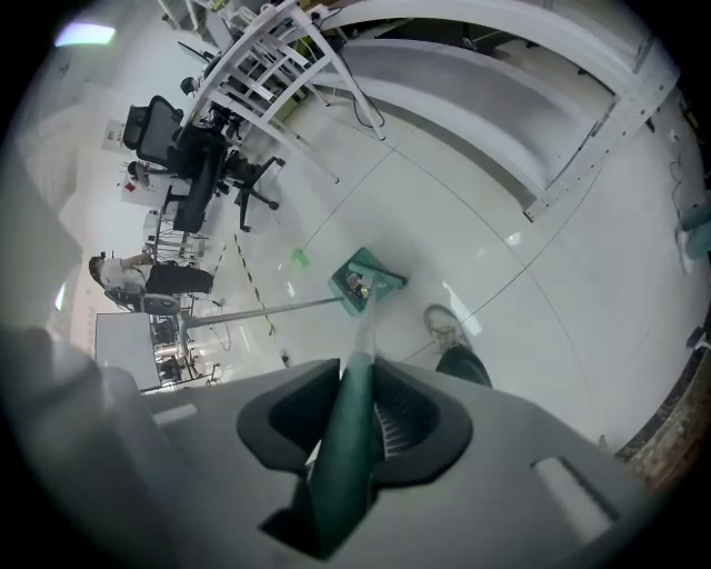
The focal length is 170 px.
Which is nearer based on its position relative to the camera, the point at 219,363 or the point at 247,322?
the point at 247,322

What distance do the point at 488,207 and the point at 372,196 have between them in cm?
50.9

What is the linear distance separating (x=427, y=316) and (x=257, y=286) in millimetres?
1193

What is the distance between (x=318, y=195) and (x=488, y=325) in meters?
1.065

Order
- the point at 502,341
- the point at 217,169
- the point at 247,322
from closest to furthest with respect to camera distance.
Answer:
the point at 502,341 < the point at 217,169 < the point at 247,322

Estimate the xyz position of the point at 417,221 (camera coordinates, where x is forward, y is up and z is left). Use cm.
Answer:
(66.3, 24.8, -24.8)

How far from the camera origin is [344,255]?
821 mm

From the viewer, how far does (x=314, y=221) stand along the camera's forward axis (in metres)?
0.917

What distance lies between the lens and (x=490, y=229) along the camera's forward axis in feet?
1.742

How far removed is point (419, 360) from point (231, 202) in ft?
7.378

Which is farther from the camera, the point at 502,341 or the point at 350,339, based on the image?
the point at 350,339

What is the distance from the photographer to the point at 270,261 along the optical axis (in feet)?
3.618

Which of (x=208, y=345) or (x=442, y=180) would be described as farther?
(x=208, y=345)

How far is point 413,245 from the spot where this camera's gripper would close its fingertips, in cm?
64.6

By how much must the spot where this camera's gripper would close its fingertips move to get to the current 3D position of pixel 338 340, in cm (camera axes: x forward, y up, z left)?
(73.0, -25.7, 9.5)

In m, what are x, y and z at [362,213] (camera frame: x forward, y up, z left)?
(0.780, 0.324, -0.023)

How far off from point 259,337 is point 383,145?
5.039 feet

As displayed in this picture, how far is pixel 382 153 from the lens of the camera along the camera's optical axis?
2.391ft

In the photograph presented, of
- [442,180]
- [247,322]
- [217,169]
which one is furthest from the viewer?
[247,322]

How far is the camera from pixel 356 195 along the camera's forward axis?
796 mm

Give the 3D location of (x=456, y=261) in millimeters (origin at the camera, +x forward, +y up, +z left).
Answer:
(596, 74, -381)

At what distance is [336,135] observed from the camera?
86.9 centimetres

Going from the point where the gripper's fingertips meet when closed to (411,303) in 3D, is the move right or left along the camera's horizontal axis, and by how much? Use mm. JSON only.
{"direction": "right", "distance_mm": 229}

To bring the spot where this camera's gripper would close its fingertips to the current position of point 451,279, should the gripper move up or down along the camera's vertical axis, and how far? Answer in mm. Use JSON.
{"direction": "up", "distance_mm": 58}

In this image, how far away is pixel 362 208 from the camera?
0.780 meters

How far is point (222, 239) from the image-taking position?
1.581 meters

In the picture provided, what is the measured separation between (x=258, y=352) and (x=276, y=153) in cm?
169.5
